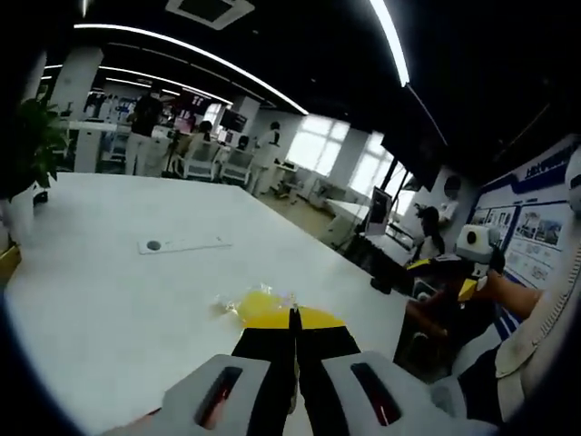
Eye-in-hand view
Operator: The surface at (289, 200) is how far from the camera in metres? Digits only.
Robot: 5.02
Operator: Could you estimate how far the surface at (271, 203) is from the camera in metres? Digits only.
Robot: 4.22
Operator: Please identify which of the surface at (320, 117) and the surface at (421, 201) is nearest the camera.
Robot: surface at (421, 201)
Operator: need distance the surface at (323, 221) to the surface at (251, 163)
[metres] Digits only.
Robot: 2.22
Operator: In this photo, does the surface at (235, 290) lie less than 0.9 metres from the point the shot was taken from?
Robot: yes
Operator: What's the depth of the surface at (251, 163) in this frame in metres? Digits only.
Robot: 3.20
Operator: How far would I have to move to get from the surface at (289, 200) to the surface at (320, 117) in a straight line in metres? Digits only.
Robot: 2.85
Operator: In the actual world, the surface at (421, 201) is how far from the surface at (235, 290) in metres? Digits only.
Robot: 4.69
